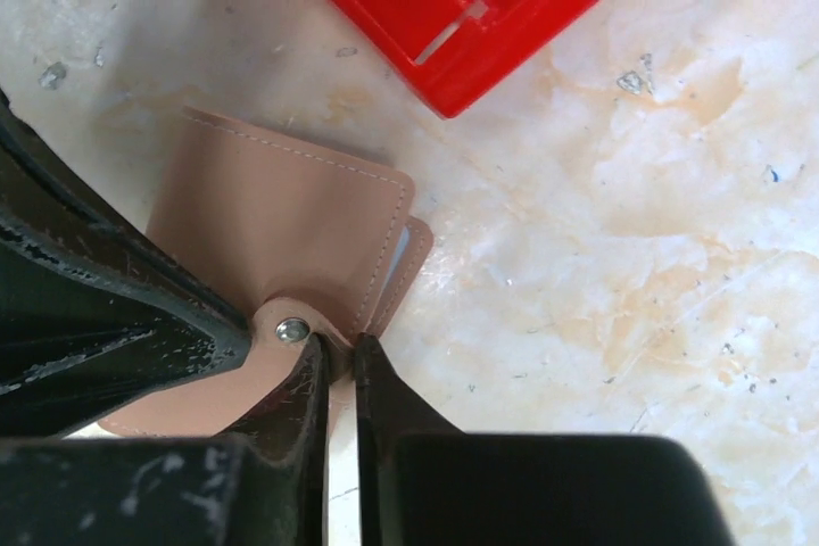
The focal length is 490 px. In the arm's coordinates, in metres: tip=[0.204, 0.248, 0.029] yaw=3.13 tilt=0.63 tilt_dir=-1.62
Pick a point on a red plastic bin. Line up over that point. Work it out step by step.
Red plastic bin: at (453, 42)
Going straight down, the gripper lands at: (348, 323)
Gap right in the picture ≈ 0.022 m
Gap up in the picture ≈ 0.079 m
Picture right, in the arm's axes = (cos(yaw), sin(yaw)) = (cos(3.13), sin(3.13)) = (-1.000, 0.012)
Picture up, in the arm's axes = (-sin(yaw), cos(yaw)) = (-0.012, -1.000)
Move = gap right × picture right + gap up × picture up = 0.022 × (-1.000, 0.012) + 0.079 × (-0.012, -1.000) = (-0.023, -0.079) m
New position = tip + move = (0.204, 0.248) + (-0.023, -0.079) = (0.181, 0.169) m
Distance to move = √((-0.023)² + (-0.079)²) = 0.082 m
Lined up to begin with (within 0.02 m)? 0.082 ≥ 0.02, so no
